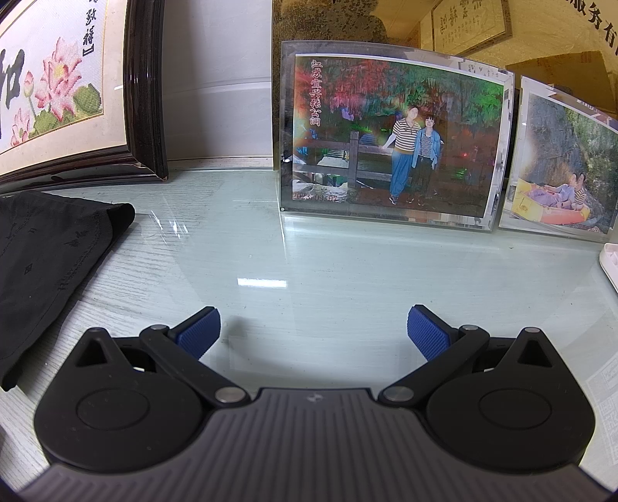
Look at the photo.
Operator: How far back from the lens is the surface at (452, 233)?
[A] 23 cm
[B] 45 cm
Robot: A
Operator: farther from camera: the surface at (464, 218) or the surface at (437, 292)?
[A] the surface at (464, 218)
[B] the surface at (437, 292)
Robot: A
Operator: Looking at this photo, what's the depth of the surface at (298, 8)?
[A] 21 cm
[B] 37 cm
[C] 12 cm
Robot: A
Operator: Find the real distance, not the image one, between the surface at (148, 143) and the surface at (464, 218).
[A] 65 cm
[B] 34 cm
Robot: B
Operator: If I'm looking through this camera, how far away is the surface at (403, 256)?
[A] 14 cm
[B] 21 cm
Robot: B
